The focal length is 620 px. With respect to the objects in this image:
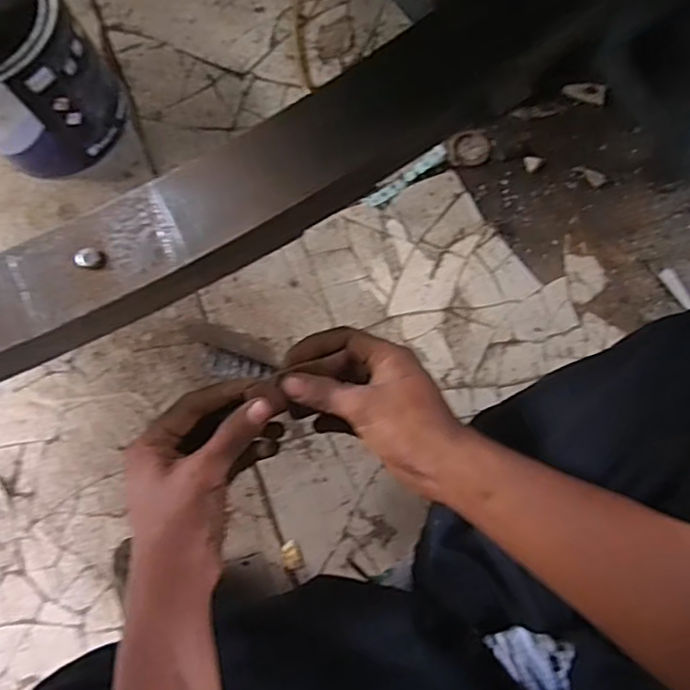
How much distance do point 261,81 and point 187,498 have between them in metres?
0.485

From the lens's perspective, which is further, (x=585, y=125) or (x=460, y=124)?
(x=585, y=125)

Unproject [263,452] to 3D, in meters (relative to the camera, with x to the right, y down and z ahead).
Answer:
(-0.058, 0.077, 0.444)

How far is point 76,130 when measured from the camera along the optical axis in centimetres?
62.3

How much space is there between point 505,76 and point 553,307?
0.304 metres

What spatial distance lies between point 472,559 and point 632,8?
53.6 centimetres

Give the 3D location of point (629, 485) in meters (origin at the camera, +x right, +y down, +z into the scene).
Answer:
(0.180, 0.089, 0.385)

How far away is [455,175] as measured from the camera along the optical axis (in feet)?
2.137

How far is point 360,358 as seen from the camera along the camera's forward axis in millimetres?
444

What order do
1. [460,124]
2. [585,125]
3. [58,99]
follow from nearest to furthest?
[460,124]
[58,99]
[585,125]

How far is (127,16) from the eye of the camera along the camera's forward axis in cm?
70.7

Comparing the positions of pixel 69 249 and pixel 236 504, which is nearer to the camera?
pixel 69 249

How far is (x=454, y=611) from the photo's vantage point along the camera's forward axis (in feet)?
1.403

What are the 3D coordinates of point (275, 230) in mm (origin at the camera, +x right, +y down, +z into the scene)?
(-44, -72, 394)

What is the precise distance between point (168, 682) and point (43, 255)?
257mm

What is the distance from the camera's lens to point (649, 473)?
37.7cm

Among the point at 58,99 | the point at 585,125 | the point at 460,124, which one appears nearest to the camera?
the point at 460,124

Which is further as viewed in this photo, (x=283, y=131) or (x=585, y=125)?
(x=585, y=125)

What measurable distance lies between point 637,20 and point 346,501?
0.541 meters

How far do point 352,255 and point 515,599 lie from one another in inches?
14.07

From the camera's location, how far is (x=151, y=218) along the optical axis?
388 millimetres

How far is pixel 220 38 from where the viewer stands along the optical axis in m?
0.691

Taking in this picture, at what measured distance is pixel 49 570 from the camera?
1.929ft
